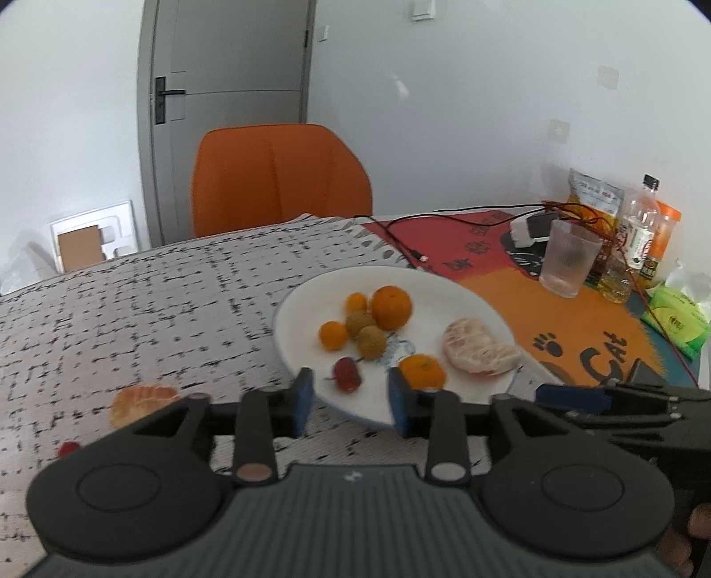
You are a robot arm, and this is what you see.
Input: Can you see whether the spot at (x=518, y=72) or the spot at (x=393, y=78) is farther from the camera?
Output: the spot at (x=393, y=78)
Input: The spot at (x=430, y=314) or the spot at (x=249, y=80), farther from camera?
Output: the spot at (x=249, y=80)
Input: Tell me how far it is between the spot at (x=379, y=78) and the white plate at pixel (x=437, y=300). Give it in mm.
Output: 1118 mm
